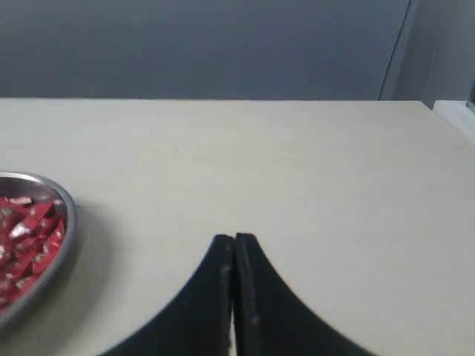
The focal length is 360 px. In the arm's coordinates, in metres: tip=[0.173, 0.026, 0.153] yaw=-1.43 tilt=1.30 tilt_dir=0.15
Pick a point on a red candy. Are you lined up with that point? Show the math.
Red candy: pixel (32, 228)
Where the gripper would land, going straight down: below the image
Offset right in the image ≈ -0.202 m
Offset up in the image ≈ 0.180 m
Image right, in the arm's axes = (cos(yaw), sin(yaw)) = (cos(-1.43), sin(-1.43)) = (0.140, -0.990)
Image up, in the arm's axes = (-sin(yaw), cos(yaw)) = (0.990, 0.140)
Move = offset right × image right + offset up × image up = -0.202 × (0.140, -0.990) + 0.180 × (0.990, 0.140) = (0.150, 0.225) m
Goal = tip + move = (0.173, 0.026) + (0.150, 0.225) = (0.323, 0.251) m
Distance to move = √(0.150² + 0.225²) = 0.270 m
Lined up (within 0.02 m)? 0.270 ≥ 0.02, so no
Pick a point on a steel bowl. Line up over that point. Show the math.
Steel bowl: pixel (17, 185)
Where the gripper would land, going straight down: below the image
Offset right in the image ≈ -0.245 m
Offset up in the image ≈ 0.242 m
Image right, in the arm's axes = (cos(yaw), sin(yaw)) = (cos(-1.43), sin(-1.43)) = (0.140, -0.990)
Image up, in the arm's axes = (-sin(yaw), cos(yaw)) = (0.990, 0.140)
Move = offset right × image right + offset up × image up = -0.245 × (0.140, -0.990) + 0.242 × (0.990, 0.140) = (0.205, 0.276) m
Goal = tip + move = (0.173, 0.026) + (0.205, 0.276) = (0.378, 0.302) m
Distance to move = √(0.205² + 0.276²) = 0.344 m
Lined up before the move (within 0.02 m)? 0.344 ≥ 0.02, so no
